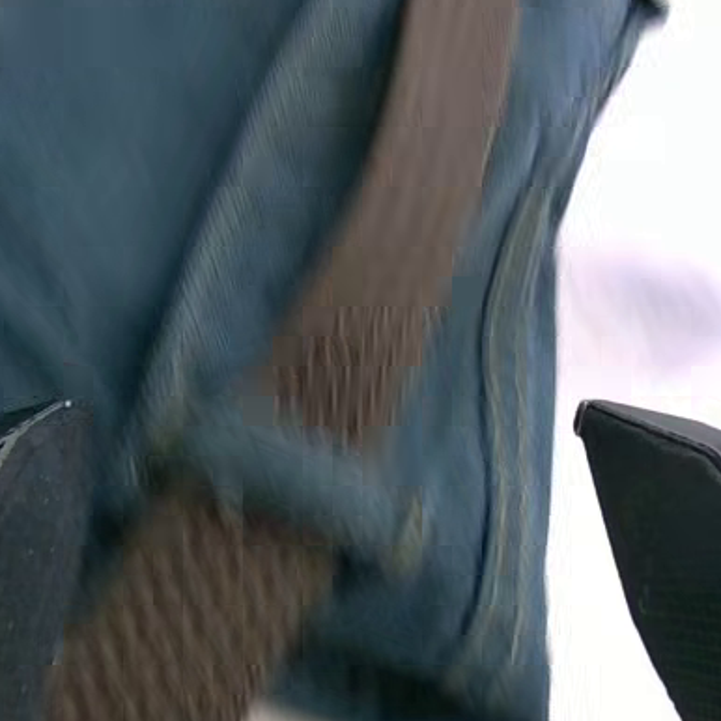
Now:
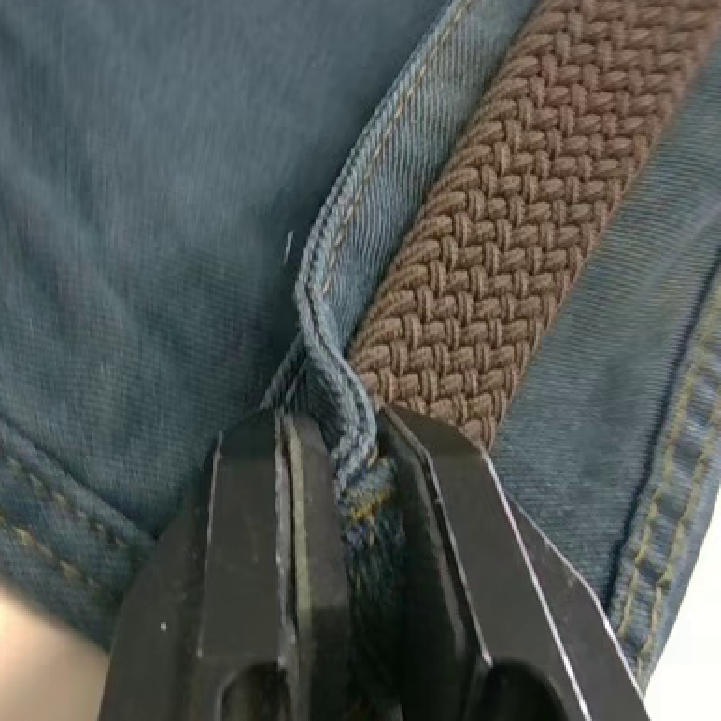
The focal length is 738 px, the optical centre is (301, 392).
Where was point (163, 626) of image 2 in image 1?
on the gripper
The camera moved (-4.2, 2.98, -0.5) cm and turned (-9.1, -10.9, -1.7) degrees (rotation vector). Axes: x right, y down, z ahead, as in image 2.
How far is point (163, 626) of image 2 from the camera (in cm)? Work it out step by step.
Same point in image 1: it moves with the camera, so can't triangulate
Depth ≈ 5.9 cm
